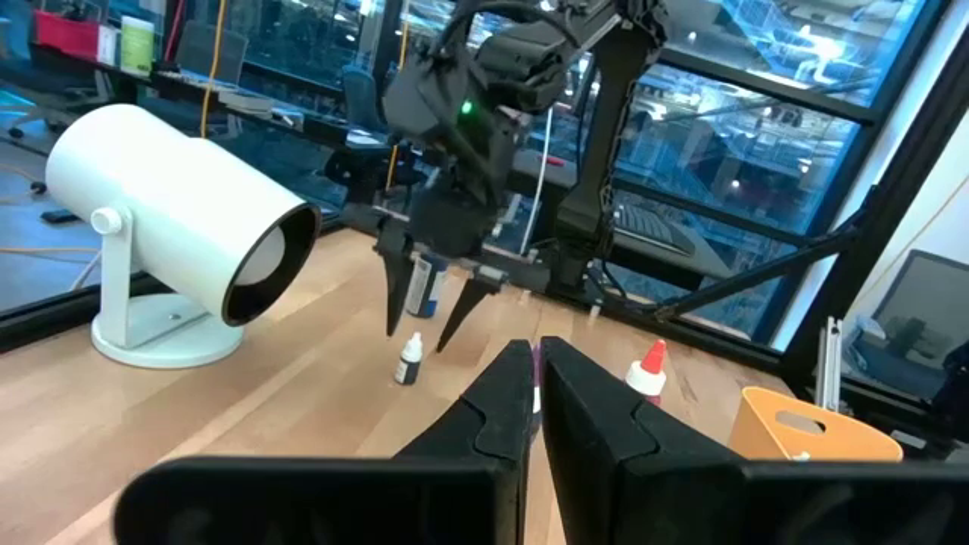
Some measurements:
<question>If the gripper had to move its fingertip point to the cylinder, what x, y, z displacement in mm along the camera axes (x right, y down, z forward) would that be?</question>
<answer>(-214, -57, 206)</answer>
